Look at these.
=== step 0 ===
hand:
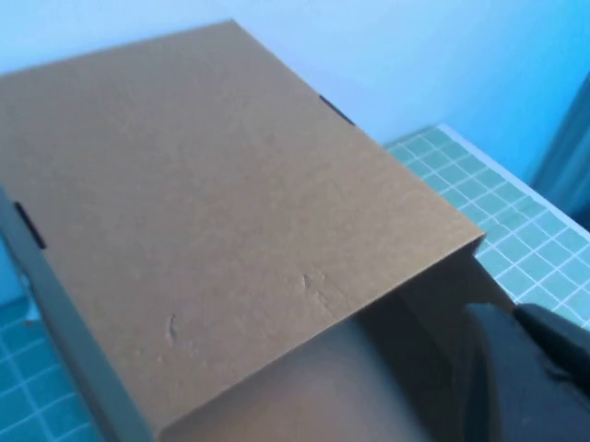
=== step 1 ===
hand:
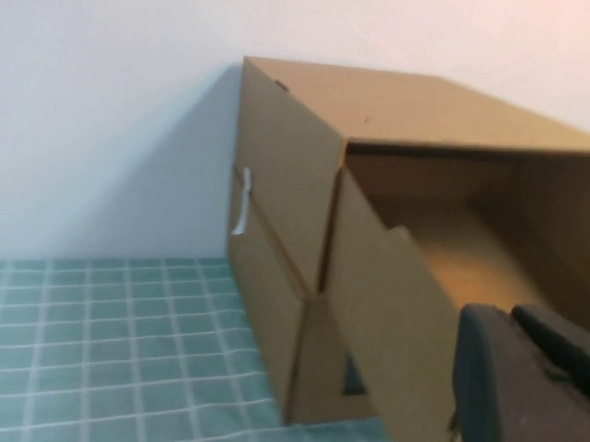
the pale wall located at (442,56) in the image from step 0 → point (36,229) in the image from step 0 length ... 0.61 m
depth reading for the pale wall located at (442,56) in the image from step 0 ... 0.78 m
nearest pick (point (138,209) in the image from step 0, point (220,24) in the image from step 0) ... Point (138,209) in the image from step 0
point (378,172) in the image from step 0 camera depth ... 0.45 m
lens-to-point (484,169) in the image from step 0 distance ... 0.88 m
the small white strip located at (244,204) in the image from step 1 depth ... 0.66 m
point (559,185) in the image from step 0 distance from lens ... 1.22 m
